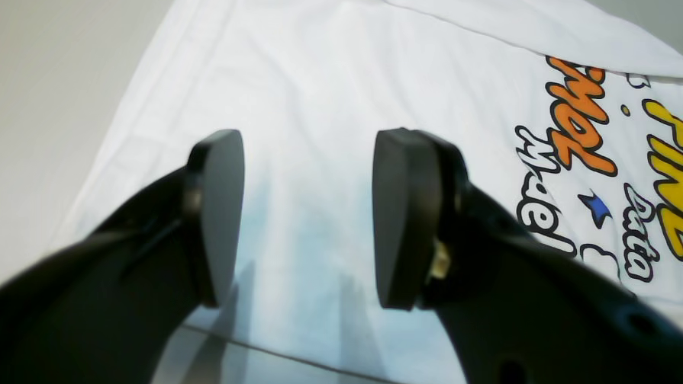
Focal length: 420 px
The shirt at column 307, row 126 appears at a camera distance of 20cm.
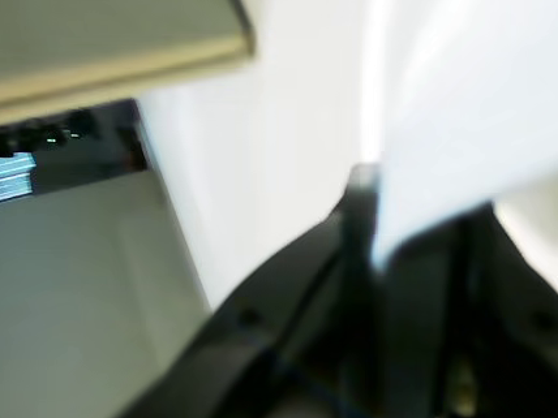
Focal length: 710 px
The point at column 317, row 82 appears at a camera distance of 29cm.
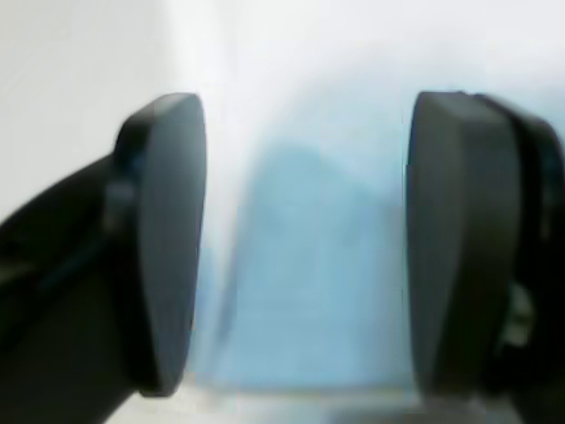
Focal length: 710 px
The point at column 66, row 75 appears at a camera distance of 22cm.
